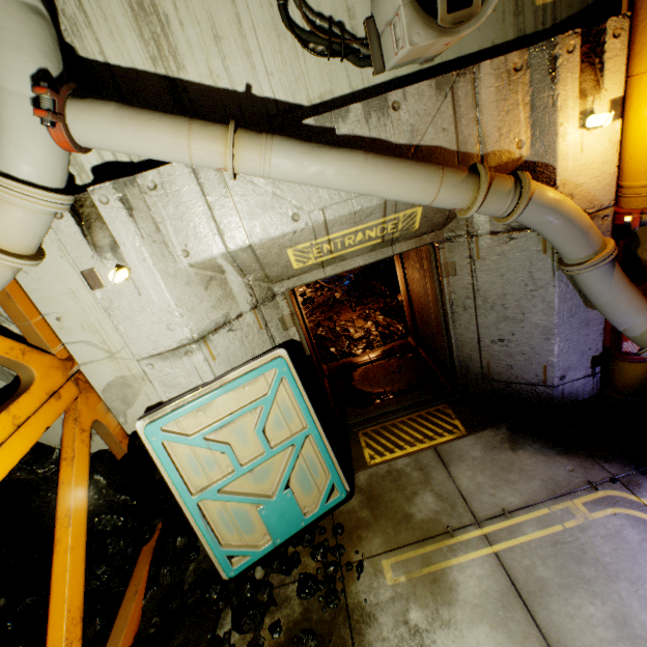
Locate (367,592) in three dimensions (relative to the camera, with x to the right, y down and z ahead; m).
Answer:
(0.42, 2.59, 3.19)

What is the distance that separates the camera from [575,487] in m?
3.46

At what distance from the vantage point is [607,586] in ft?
8.97

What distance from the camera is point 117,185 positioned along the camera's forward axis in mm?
2782

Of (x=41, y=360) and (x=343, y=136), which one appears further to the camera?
(x=41, y=360)

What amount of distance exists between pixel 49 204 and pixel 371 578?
4.36 meters

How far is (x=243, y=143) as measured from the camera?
2.59 meters

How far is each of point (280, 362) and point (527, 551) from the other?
2.97 metres

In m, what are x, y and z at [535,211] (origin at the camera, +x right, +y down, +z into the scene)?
(1.92, -1.02, 2.99)

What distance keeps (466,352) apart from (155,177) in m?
4.19

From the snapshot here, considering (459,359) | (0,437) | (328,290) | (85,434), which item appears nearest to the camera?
(0,437)

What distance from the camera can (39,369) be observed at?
10.7 ft

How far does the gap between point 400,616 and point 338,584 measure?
2.14 feet

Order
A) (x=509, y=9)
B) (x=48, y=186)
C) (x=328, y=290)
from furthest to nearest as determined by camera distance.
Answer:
(x=328, y=290), (x=509, y=9), (x=48, y=186)

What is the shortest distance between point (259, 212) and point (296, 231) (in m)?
0.38

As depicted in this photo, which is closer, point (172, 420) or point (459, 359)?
point (172, 420)

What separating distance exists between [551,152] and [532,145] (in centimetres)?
18

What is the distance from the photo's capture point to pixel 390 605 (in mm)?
3051

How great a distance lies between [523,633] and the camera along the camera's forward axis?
264cm

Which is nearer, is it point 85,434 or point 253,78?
point 253,78

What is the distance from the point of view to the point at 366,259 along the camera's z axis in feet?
13.0

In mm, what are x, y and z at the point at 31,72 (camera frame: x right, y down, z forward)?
(-1969, -1697, 2250)

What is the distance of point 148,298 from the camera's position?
3.16 metres
